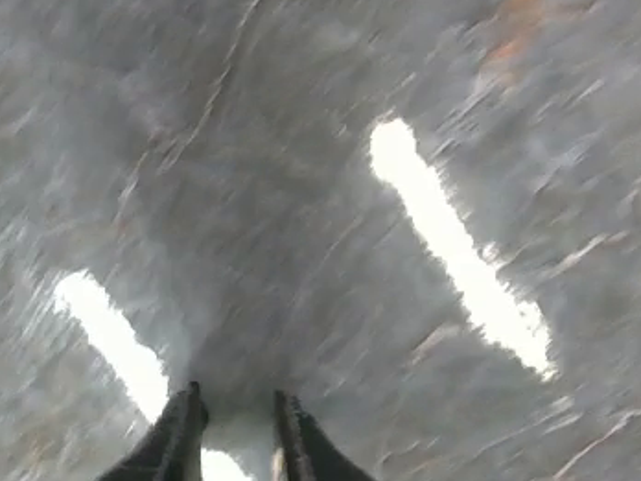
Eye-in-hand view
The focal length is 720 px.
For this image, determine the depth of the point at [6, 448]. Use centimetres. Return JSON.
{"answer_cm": 14.9}
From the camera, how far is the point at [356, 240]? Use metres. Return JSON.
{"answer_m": 0.144}
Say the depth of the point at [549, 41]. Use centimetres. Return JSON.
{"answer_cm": 13.9}
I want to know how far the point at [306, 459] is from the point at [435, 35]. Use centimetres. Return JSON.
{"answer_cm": 8.0}
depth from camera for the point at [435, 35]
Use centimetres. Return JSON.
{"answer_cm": 13.8}
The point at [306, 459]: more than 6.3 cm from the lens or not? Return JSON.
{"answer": true}
